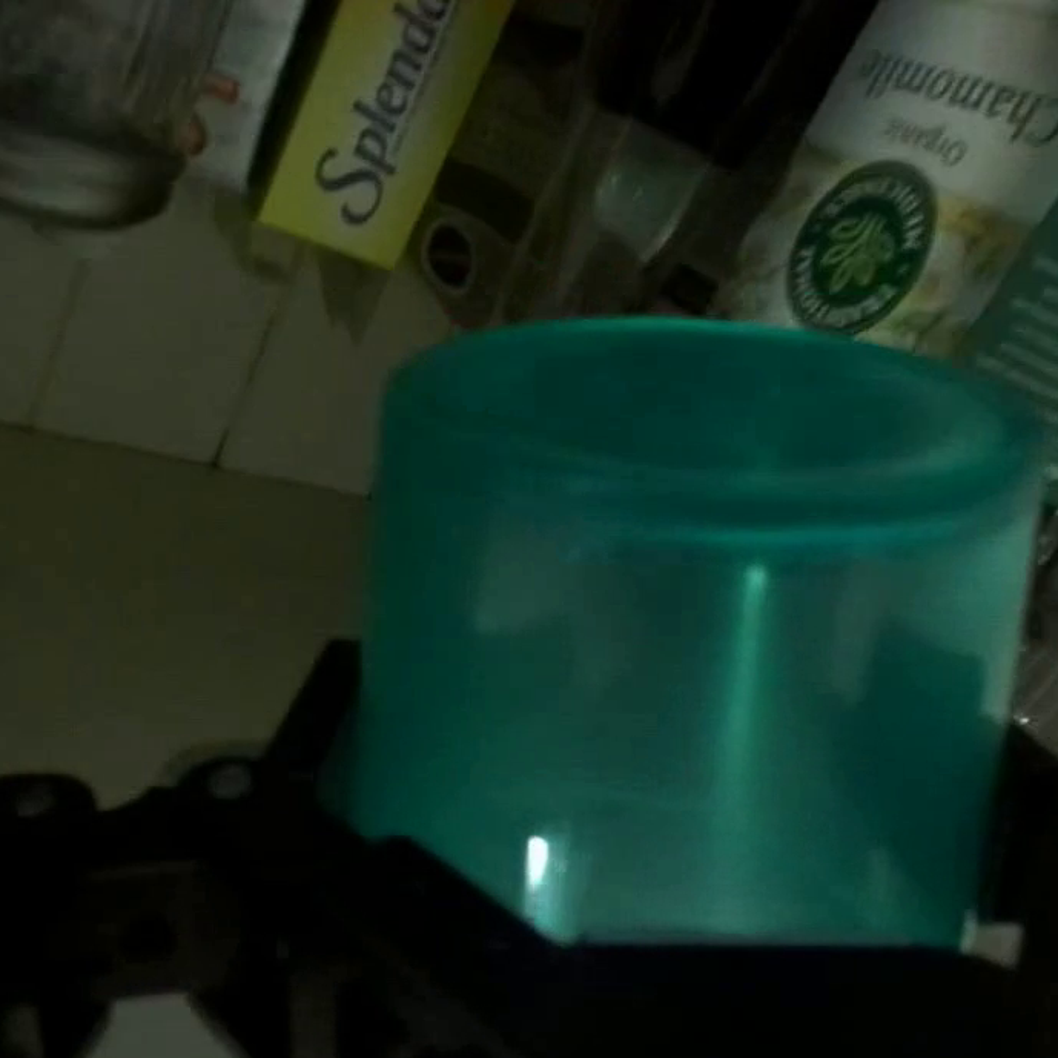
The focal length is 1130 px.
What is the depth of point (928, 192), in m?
0.239
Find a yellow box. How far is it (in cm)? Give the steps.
Pixel: (404, 59)
Opposite edges: (309, 80), (451, 138)
Span in pixels = √((451 - 309)² + (138 - 80)²) = 153 px
Real span ≈ 4.6 cm
Depth = focal length × real span / span in pixels = 1130 × 4.6 / 153 = 34.0 cm
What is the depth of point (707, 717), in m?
0.117
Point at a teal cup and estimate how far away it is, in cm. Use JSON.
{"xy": [697, 558], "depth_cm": 11.2}
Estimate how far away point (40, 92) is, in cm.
18.1
